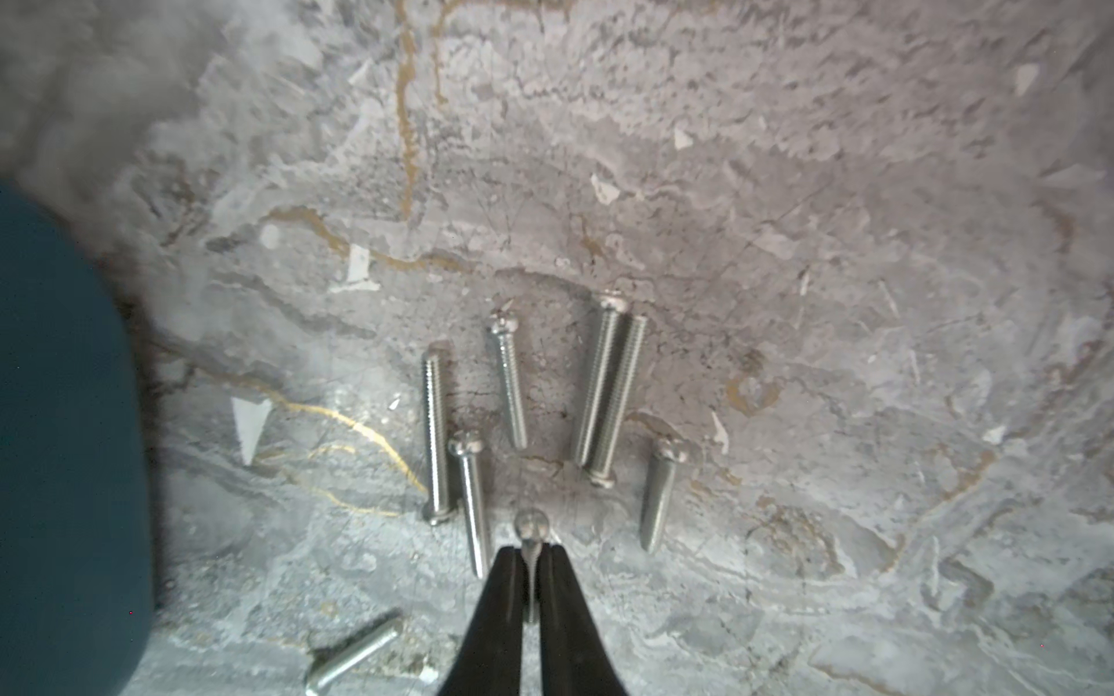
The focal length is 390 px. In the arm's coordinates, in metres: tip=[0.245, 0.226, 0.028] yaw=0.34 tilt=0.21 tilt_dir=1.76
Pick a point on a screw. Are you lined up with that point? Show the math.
Screw: pixel (530, 524)
Where the gripper would land: (539, 516)
Offset right in the picture ≈ -0.003 m
Offset up in the picture ≈ -0.002 m
Picture right, in the arm's axes = (cos(yaw), sin(yaw)) = (cos(0.34), sin(0.34)) = (0.943, 0.333)
Picture up, in the arm's axes = (-sin(yaw), cos(yaw)) = (-0.333, 0.943)
Move = offset right * picture right + offset up * picture up = -0.003 * (0.943, 0.333) + (-0.002) * (-0.333, 0.943) = (-0.002, -0.003) m
Target = tip + move = (0.245, 0.226) + (-0.002, -0.003) = (0.243, 0.223) m
Length of the move = sqrt((-0.002)^2 + (-0.003)^2) = 0.004 m
Lined up (within 0.02 m)? 0.004 < 0.02, so yes
